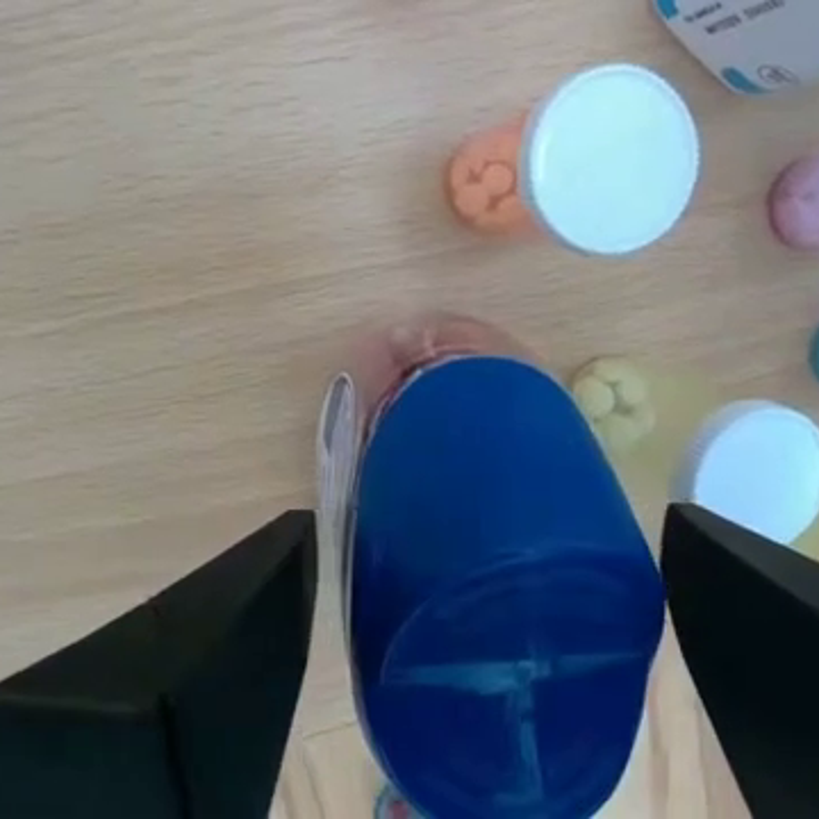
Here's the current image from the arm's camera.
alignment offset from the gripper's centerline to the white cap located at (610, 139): right by 1.6 cm / up by 5.5 cm
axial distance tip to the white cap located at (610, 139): 1.6 cm
